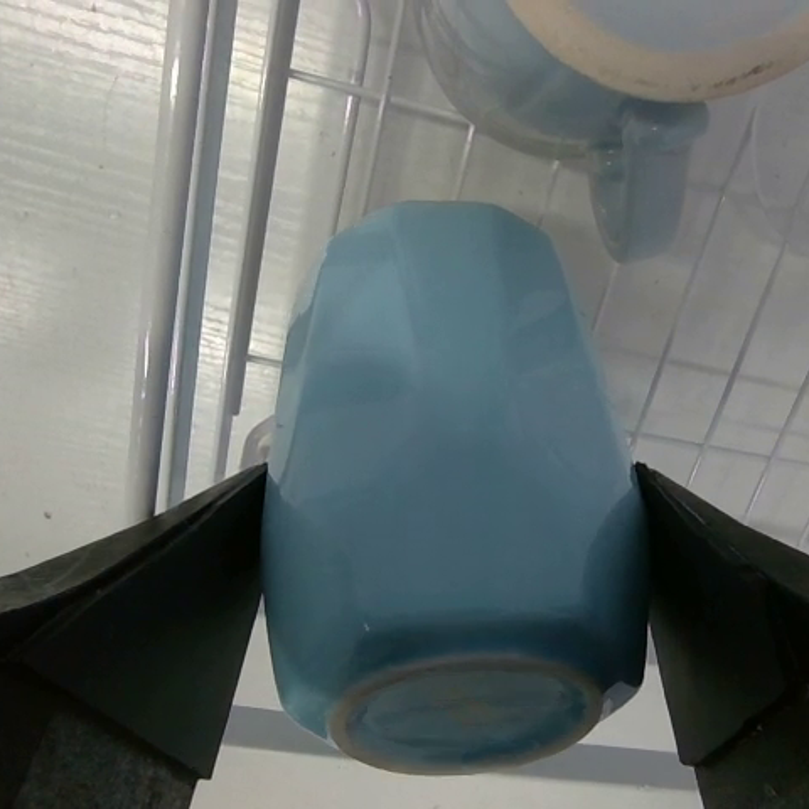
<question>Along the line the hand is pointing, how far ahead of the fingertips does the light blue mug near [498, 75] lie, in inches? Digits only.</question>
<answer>2.1</answer>
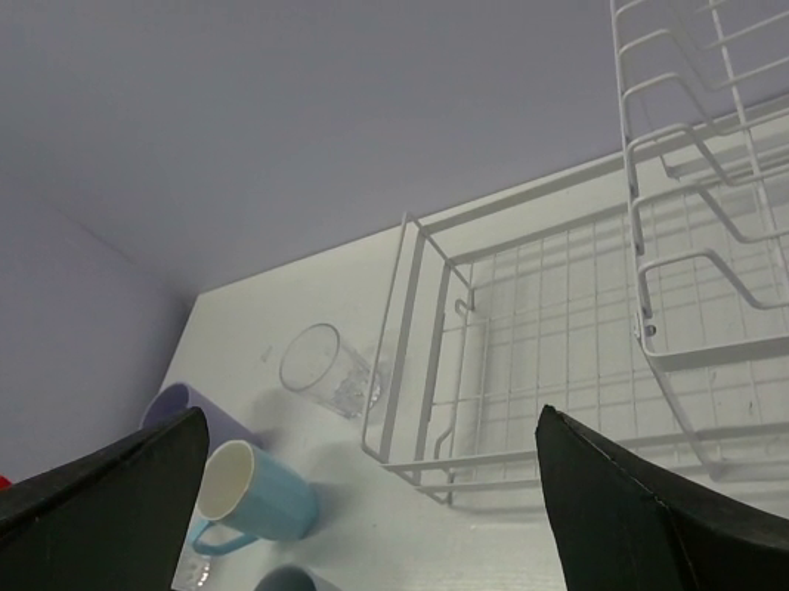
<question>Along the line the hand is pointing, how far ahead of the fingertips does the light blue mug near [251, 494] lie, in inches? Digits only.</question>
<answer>6.4</answer>
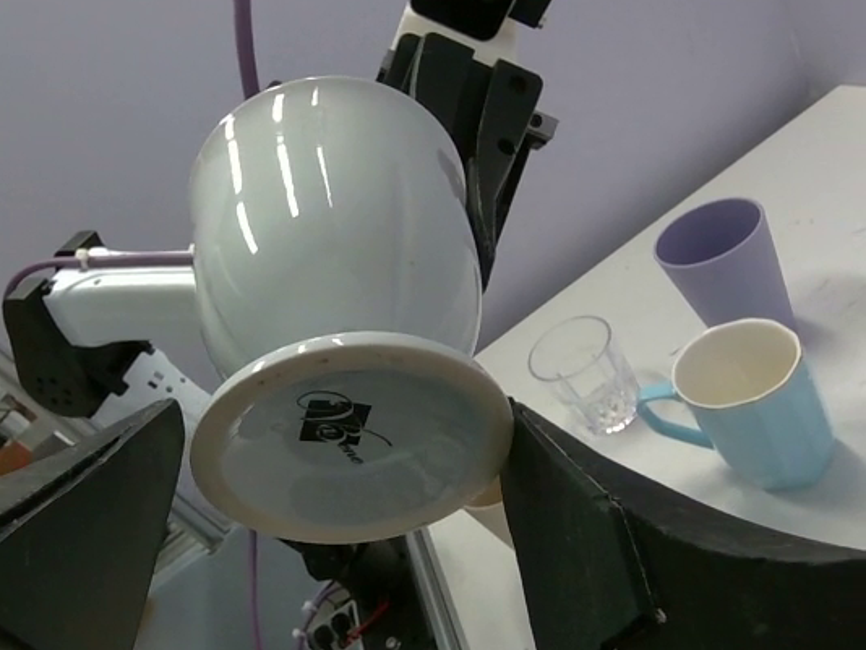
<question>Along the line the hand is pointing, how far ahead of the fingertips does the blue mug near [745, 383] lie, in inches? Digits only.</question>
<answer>7.6</answer>
